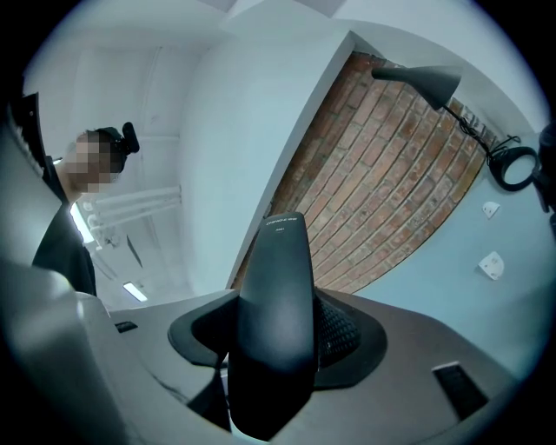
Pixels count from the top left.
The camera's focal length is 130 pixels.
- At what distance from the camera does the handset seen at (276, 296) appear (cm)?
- About 9.4 centimetres
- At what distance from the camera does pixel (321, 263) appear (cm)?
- About 65.2 centimetres
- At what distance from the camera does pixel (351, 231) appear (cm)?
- About 52.5 centimetres
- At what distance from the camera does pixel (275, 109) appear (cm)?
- About 44.9 centimetres
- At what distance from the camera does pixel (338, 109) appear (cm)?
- About 41.7 centimetres
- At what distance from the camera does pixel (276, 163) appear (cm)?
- About 52.1 centimetres
